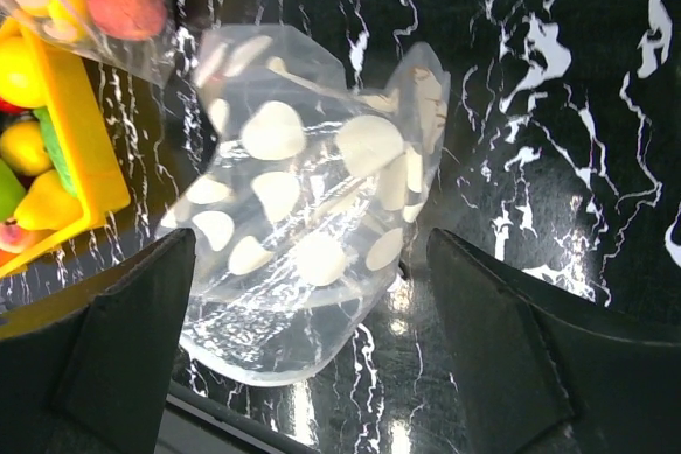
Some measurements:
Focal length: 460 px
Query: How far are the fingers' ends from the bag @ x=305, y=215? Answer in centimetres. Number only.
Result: 7.2
